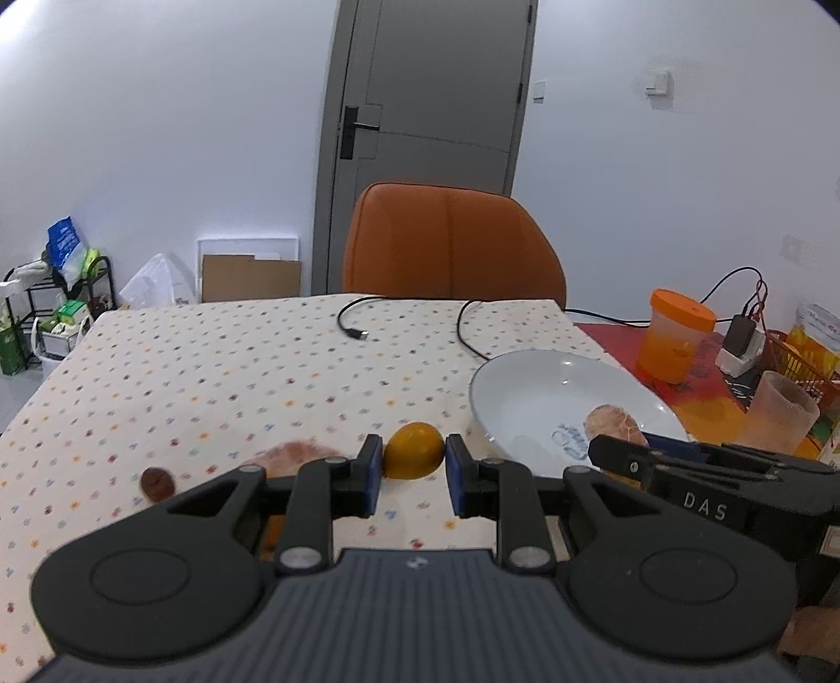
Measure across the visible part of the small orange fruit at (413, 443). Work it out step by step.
Physical size ≈ 2.1 cm
Edges: (413, 422), (413, 478)
Size in the image = 478 - 422 = 56 px
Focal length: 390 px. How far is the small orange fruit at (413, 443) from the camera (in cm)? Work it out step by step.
Distance = focal length · physical size / size in the image = 390 · 2.1 / 56 = 14.6 cm
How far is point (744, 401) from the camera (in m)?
0.428
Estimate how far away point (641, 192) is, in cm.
94.5
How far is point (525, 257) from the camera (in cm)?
73.4
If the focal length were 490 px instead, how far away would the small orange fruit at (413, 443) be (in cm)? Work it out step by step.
Distance = focal length · physical size / size in the image = 490 · 2.1 / 56 = 18.4 cm
